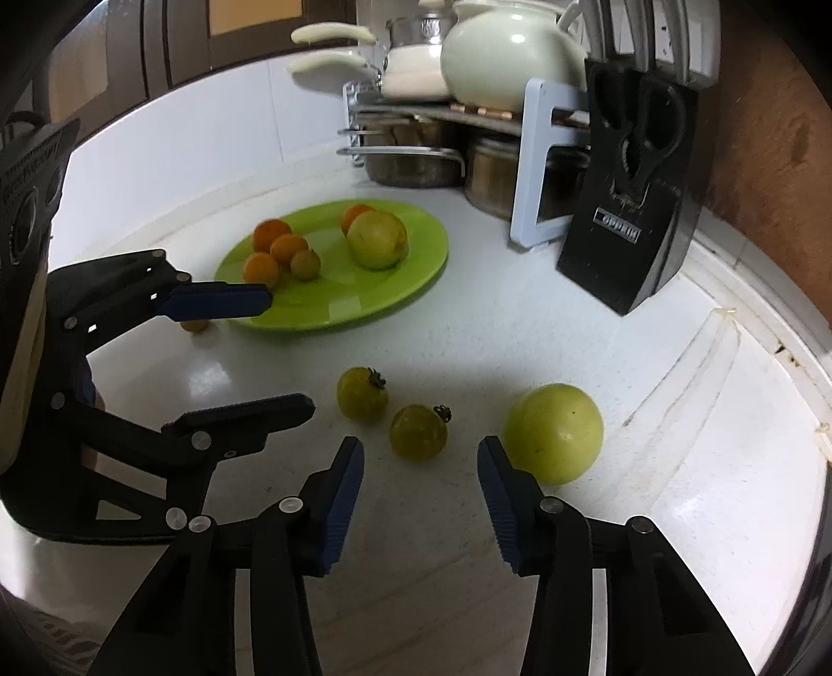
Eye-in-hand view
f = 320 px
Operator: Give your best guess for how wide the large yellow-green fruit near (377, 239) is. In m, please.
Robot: 0.049 metres or so.
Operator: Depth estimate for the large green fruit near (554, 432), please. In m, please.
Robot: Roughly 0.125 metres.
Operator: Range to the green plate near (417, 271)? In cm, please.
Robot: The camera is 24.1 centimetres from the green plate near (417, 271).
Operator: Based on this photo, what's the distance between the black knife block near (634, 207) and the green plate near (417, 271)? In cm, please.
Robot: roughly 17.9 centimetres
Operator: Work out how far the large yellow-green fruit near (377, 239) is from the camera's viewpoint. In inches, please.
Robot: Approximately 9.2 inches.
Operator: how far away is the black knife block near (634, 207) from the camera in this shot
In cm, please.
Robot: 18.3 centimetres or so.
